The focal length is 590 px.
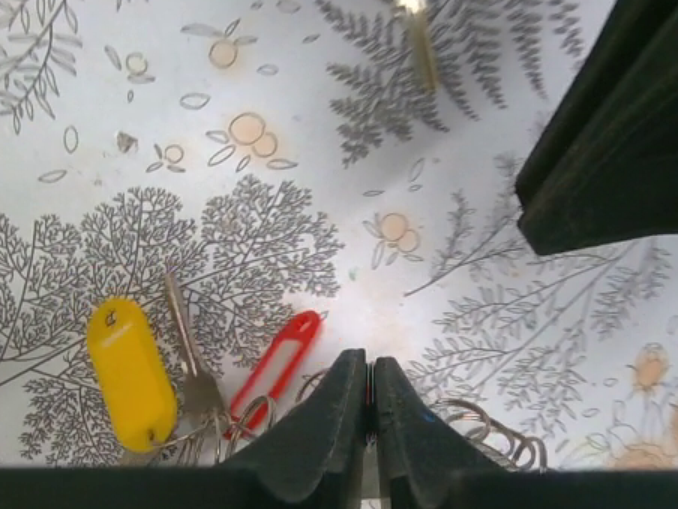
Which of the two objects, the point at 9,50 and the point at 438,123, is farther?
the point at 438,123

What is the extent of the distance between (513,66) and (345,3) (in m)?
0.067

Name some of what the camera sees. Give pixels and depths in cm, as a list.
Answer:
- silver key (413, 6): 20.8 cm
- yellow-tagged key (134, 368): 17.2 cm
- red tag (275, 365): 20.0 cm

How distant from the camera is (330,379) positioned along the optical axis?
12.0 centimetres

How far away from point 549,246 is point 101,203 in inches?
5.25

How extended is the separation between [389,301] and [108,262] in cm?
9.4

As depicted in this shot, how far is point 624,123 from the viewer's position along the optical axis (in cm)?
10.7

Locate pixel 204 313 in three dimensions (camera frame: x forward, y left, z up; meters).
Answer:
(0.196, 0.044, -0.019)

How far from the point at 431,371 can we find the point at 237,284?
0.079 meters

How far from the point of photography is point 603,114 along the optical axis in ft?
0.374

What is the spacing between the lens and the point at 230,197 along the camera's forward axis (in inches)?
7.73

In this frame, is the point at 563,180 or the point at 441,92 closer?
the point at 563,180

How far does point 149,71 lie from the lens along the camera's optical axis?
0.188 metres

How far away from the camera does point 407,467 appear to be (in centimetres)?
7.7

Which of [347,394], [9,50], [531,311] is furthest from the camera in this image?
[531,311]

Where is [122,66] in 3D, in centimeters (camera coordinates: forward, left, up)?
(18.6, 6.6, 5.7)

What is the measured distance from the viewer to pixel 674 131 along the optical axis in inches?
4.14

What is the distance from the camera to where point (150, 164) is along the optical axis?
190 mm
